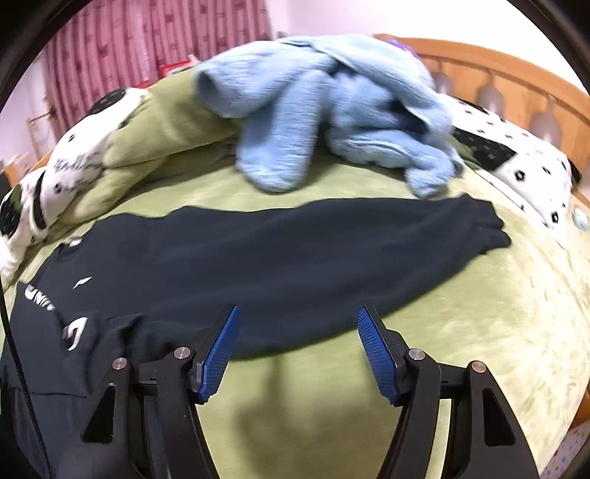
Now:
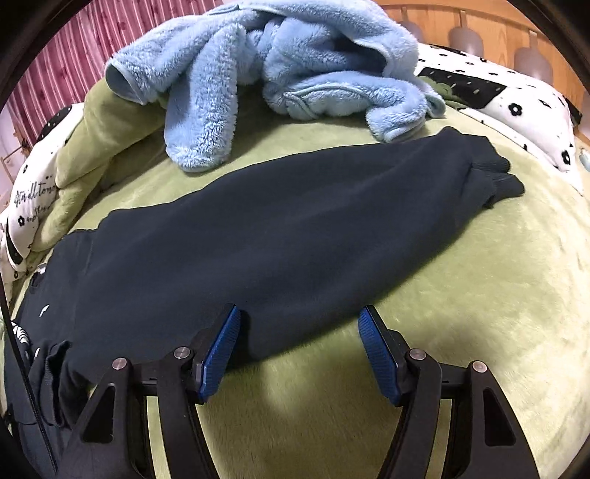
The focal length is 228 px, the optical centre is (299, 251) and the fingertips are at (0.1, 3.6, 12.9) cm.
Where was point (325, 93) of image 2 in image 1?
[378, 148]
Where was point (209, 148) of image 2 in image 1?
[288, 175]
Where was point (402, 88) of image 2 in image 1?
[437, 156]
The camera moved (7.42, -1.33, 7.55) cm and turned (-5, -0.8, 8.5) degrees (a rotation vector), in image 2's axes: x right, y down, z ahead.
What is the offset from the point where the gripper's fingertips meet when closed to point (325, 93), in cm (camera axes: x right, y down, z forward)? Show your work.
In image 1: (378, 148)
Lens distortion: too large to triangulate
Estimated depth ≈ 23.7 cm
Right of the camera ≈ 3.3 cm
Down from the camera ≈ -20.0 cm
From the fingertips = (right, down, depth) - fingertips = (3.3, -20.0, 23.7) - (0.1, 3.6, 12.9) = (3.2, -23.6, 10.8) cm
Between the fingers? no
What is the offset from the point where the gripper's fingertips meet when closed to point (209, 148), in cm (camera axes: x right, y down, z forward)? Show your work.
In image 1: (288, 175)
Lens distortion: too large to triangulate
Estimated depth ≈ 23.2 cm
Right of the camera ≈ -10.5 cm
Down from the camera ≈ -12.0 cm
From the fingertips = (right, down, depth) - fingertips = (-10.5, -12.0, 23.2) - (0.1, 3.6, 12.9) = (-10.6, -15.6, 10.3) cm
Between the fingers? no
